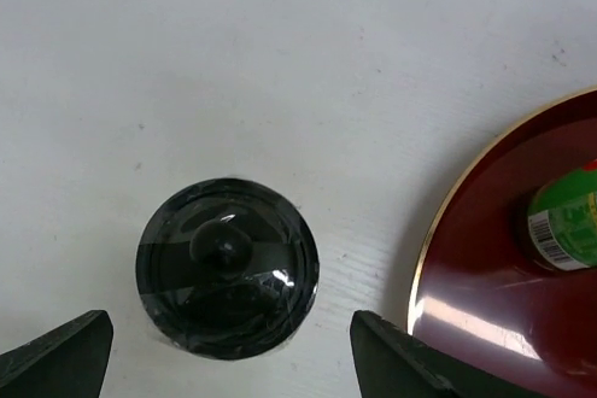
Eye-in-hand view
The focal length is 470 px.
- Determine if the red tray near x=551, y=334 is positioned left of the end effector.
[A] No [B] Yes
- [A] No
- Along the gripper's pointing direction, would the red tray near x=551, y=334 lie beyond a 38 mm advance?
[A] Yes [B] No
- [A] Yes
